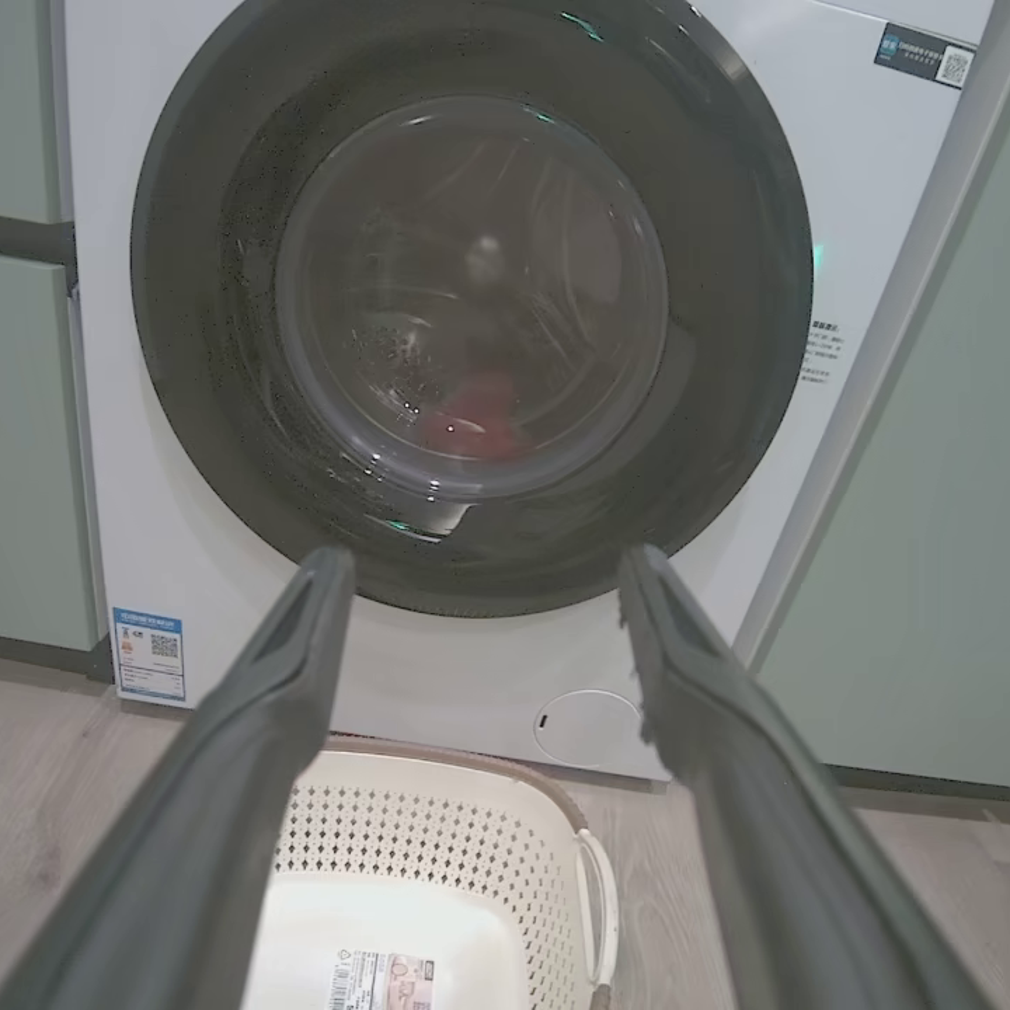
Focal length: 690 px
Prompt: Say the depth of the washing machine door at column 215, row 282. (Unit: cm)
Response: 50.6 cm

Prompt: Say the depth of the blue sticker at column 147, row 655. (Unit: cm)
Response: 69.0 cm

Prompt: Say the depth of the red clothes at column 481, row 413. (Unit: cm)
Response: 59.2 cm

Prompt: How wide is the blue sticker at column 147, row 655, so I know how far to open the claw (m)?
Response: 0.076 m

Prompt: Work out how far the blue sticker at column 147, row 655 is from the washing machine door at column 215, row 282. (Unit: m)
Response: 0.400 m

